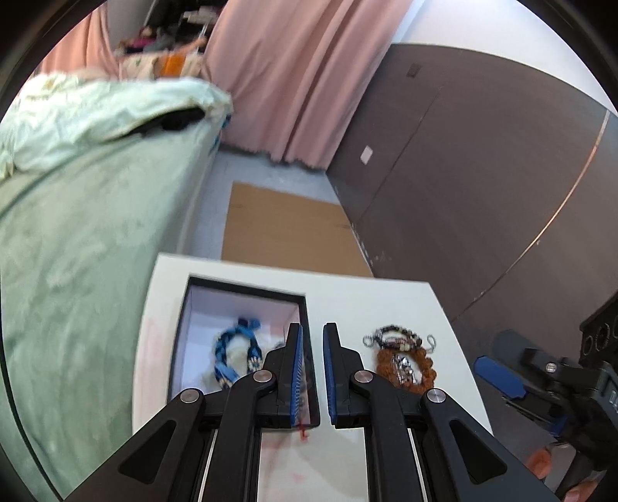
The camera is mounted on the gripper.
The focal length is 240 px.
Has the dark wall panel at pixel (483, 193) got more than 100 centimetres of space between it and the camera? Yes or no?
no
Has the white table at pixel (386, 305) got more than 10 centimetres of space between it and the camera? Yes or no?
yes
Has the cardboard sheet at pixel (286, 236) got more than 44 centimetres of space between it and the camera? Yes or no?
yes
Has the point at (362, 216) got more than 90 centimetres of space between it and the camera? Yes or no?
yes
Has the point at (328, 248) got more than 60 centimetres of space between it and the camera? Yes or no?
yes
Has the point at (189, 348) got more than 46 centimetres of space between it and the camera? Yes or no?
no
